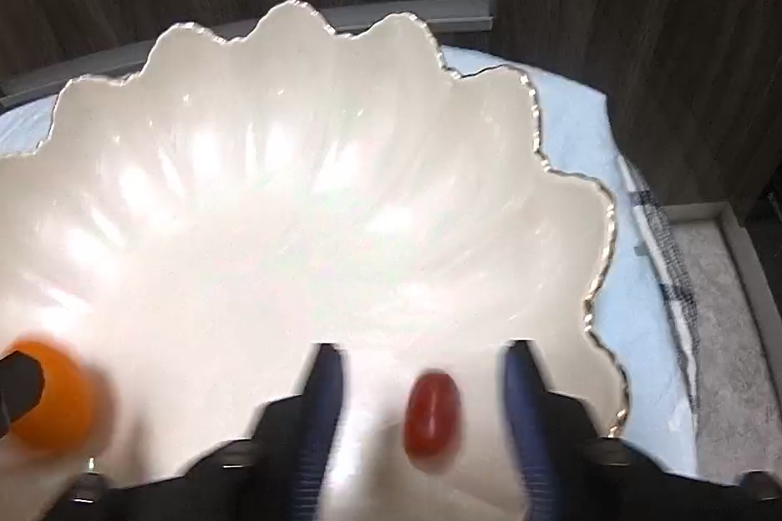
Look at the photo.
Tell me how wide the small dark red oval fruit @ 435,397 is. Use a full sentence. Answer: The true width of the small dark red oval fruit @ 435,397 is 1.8 cm.
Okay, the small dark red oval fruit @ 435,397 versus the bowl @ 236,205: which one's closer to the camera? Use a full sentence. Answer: Between the small dark red oval fruit @ 435,397 and the bowl @ 236,205, the lens is nearest to the small dark red oval fruit.
